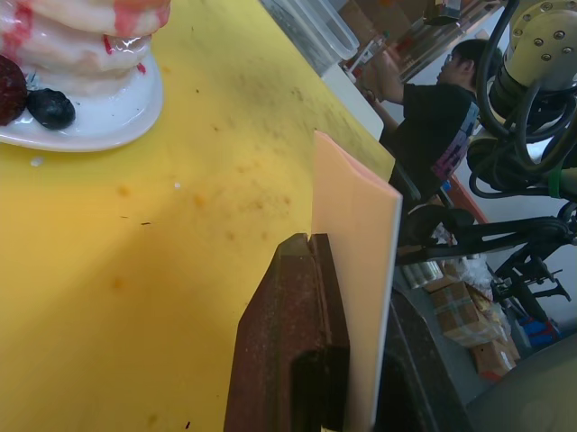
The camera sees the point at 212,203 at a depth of 7 inches.
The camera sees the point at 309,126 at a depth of 13 inches.
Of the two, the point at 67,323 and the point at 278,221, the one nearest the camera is the point at 67,323.
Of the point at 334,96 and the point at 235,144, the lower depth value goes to the point at 235,144.
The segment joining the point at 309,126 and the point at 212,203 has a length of 7 inches.
